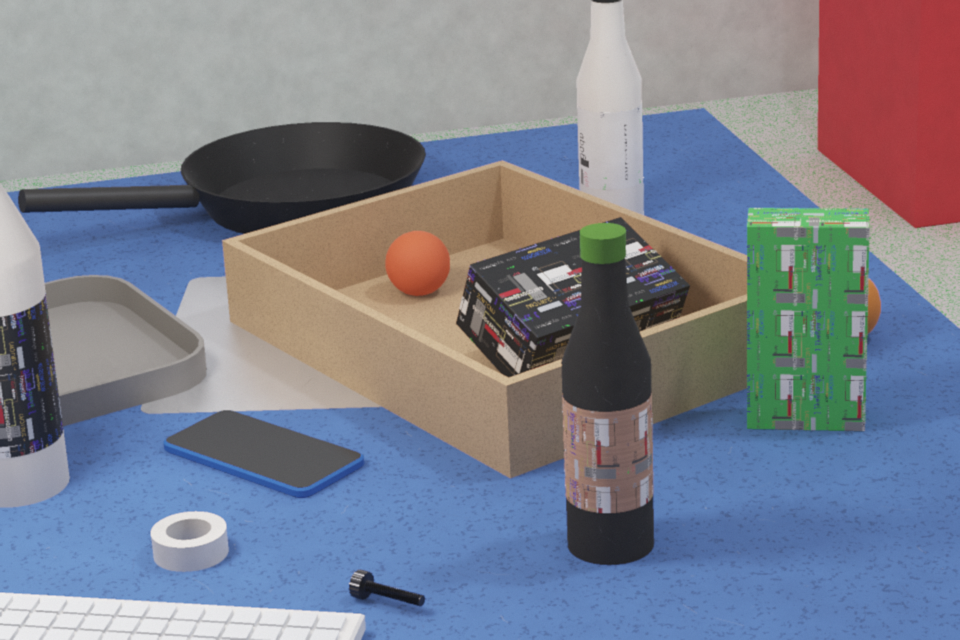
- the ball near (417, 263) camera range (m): 1.96
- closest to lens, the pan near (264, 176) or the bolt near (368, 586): bolt
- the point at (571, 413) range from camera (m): 1.51
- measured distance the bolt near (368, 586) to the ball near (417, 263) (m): 0.51
